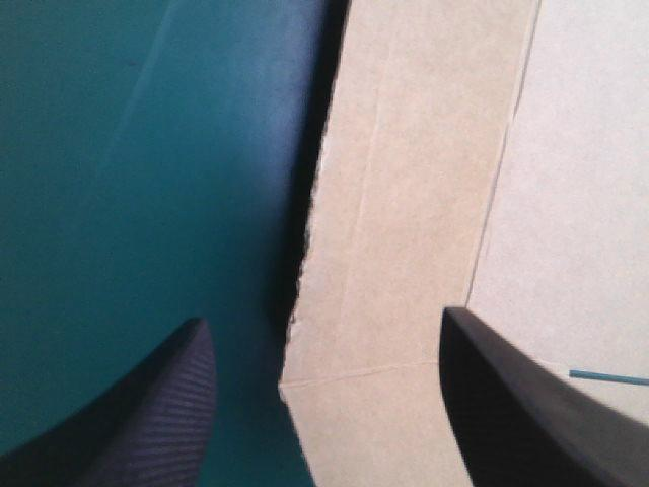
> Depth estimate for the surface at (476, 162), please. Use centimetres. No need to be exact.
23 cm from the camera.
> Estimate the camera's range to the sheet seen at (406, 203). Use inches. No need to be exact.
Estimated at 9 in.
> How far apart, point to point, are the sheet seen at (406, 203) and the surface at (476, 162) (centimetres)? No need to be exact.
That's roughly 4 cm.
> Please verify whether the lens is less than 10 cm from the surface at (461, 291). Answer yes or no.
No
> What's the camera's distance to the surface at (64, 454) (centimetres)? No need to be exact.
The camera is 7 cm from the surface at (64, 454).
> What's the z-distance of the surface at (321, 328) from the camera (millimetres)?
Somewhere near 213 mm.
